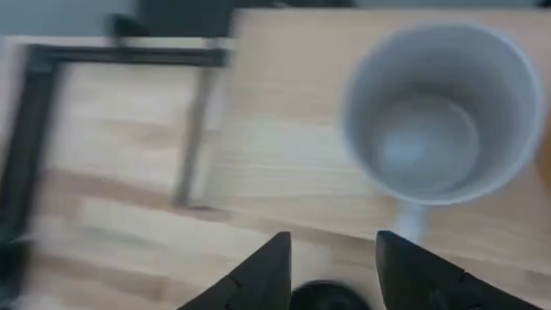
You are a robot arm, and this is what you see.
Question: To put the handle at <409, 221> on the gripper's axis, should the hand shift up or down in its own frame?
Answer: down

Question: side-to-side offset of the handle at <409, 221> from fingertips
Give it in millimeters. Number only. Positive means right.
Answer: +75

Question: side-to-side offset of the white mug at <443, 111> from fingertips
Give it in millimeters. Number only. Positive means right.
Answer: +102

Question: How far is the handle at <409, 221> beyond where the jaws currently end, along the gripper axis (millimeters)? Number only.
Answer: 144

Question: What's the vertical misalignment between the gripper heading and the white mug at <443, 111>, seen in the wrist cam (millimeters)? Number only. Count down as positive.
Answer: -18

